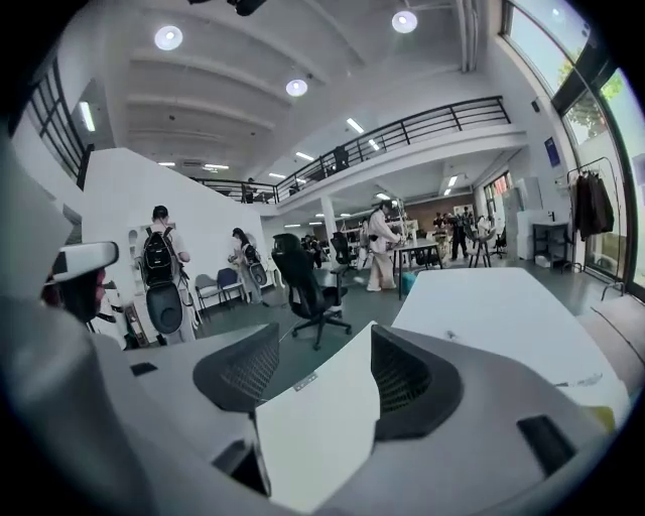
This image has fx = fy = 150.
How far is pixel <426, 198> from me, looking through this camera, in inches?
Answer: ~221.5 inches
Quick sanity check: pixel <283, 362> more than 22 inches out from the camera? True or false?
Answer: true
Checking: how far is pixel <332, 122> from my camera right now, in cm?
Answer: ~397.6 centimeters
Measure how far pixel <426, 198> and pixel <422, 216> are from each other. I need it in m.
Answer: ~0.811 meters
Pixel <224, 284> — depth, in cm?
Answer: ~287.0 centimeters
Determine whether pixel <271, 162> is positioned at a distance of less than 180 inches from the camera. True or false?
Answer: false
